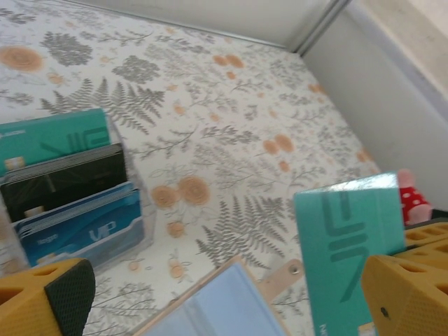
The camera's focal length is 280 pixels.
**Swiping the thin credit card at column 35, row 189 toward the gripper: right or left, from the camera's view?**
right

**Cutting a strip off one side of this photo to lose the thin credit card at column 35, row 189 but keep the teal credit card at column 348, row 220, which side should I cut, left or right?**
left

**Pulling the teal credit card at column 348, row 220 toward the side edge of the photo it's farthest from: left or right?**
left

